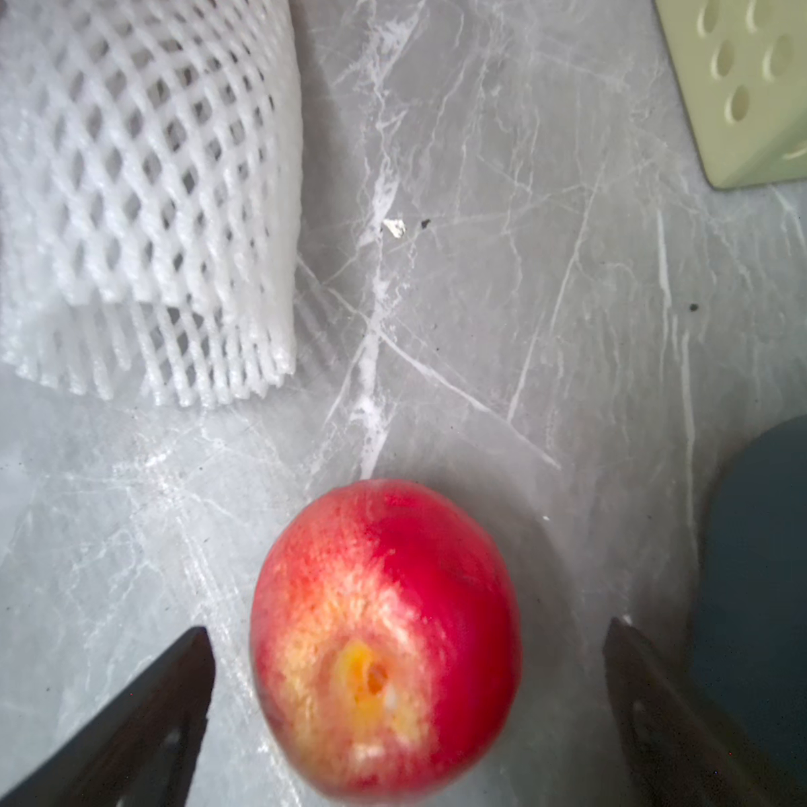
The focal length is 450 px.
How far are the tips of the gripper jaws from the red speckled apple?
about 0.6 centimeters
